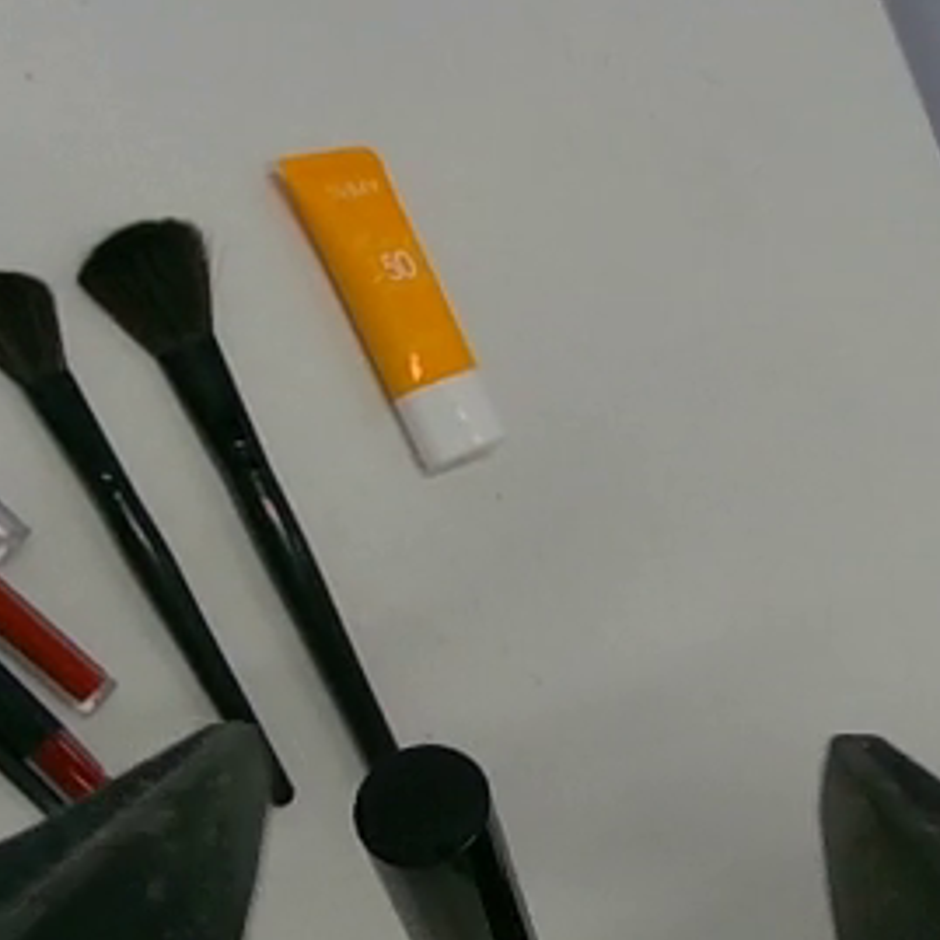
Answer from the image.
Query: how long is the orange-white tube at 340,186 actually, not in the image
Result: Probably 11.6 centimeters.
